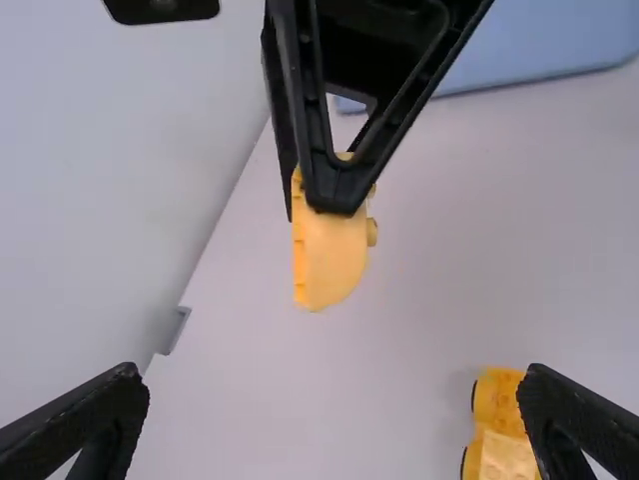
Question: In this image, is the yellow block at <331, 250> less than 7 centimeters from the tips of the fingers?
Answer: Yes

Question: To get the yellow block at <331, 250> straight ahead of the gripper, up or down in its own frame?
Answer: Up

